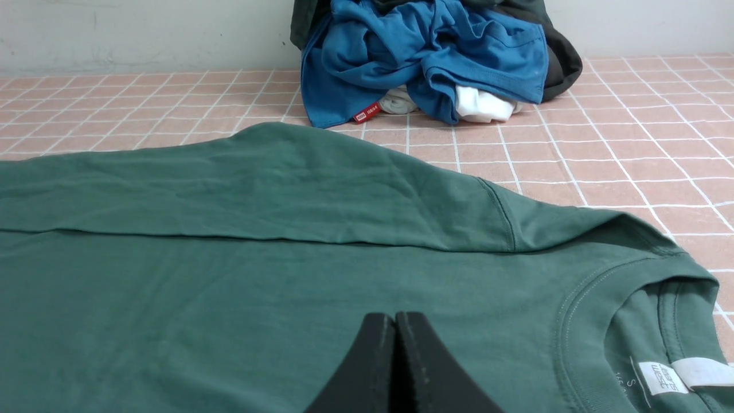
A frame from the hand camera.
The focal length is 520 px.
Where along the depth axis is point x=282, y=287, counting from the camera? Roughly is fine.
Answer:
Maybe 36 cm.
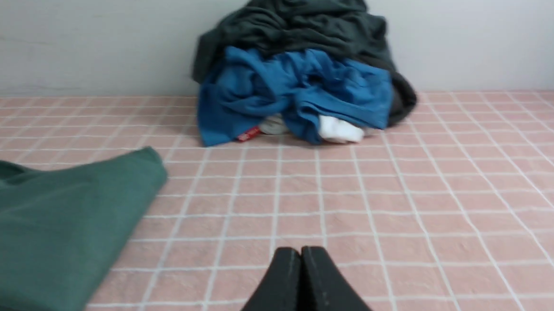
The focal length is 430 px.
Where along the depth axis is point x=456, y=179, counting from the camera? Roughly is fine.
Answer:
Maybe 50 cm.
